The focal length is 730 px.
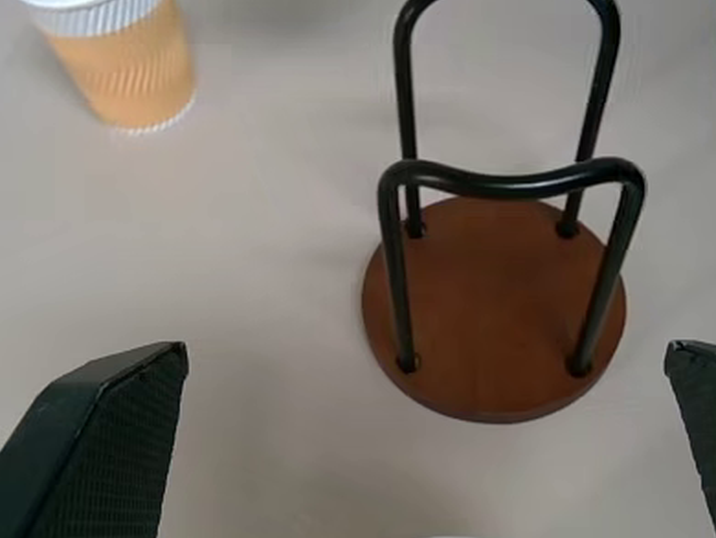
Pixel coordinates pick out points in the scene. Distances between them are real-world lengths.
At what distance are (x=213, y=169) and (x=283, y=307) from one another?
89 mm

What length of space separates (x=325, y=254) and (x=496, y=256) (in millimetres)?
74

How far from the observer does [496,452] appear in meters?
0.265

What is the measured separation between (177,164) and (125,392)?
0.971ft

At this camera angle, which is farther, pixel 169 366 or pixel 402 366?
pixel 402 366

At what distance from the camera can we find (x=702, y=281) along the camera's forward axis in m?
0.294

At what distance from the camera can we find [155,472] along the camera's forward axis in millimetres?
88

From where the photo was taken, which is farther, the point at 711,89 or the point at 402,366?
the point at 711,89

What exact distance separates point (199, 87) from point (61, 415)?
0.340m

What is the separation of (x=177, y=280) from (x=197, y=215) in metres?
0.036

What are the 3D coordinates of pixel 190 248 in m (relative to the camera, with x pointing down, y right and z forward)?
(-0.009, -0.077, 0.331)

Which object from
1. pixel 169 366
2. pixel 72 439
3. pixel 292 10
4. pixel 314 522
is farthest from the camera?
pixel 292 10

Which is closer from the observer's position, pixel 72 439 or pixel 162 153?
pixel 72 439

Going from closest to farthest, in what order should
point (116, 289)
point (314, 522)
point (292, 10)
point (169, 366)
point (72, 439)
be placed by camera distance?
point (72, 439)
point (169, 366)
point (314, 522)
point (116, 289)
point (292, 10)

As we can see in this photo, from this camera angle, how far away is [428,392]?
0.892 feet

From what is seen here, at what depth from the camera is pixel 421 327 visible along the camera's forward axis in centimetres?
28.8

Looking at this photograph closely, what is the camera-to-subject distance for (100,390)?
2.98 inches

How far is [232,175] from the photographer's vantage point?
0.353m

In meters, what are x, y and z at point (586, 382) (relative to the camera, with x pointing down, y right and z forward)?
(0.042, 0.084, 0.266)

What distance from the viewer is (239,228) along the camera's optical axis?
1.096 ft

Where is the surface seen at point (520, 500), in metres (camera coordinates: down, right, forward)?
(0.082, 0.058, 0.254)

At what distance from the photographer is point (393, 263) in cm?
22.3

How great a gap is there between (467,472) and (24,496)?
0.218 metres
